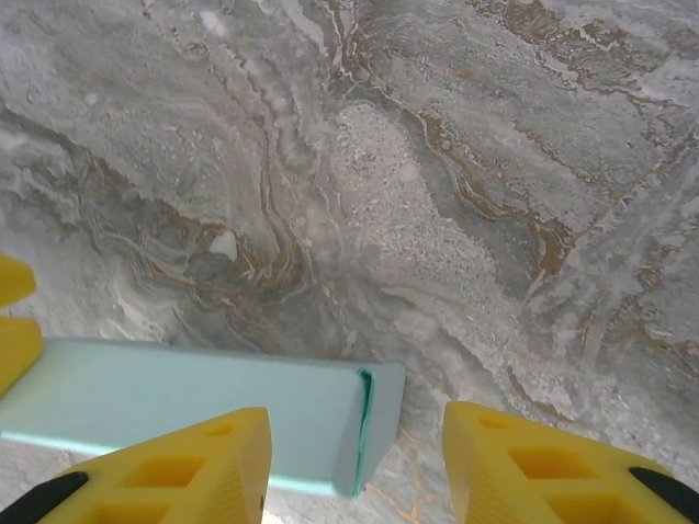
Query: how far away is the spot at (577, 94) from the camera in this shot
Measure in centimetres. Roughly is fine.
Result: Its depth is about 25 cm.
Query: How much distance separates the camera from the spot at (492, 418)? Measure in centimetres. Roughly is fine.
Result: Close to 8 cm.
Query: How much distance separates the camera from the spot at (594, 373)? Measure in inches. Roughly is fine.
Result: 9 in from the camera.
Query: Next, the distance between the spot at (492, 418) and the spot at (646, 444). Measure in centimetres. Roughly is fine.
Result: roughly 18 cm
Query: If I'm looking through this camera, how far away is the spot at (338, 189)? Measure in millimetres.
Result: Depth: 274 mm.
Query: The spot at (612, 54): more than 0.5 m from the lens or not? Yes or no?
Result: no
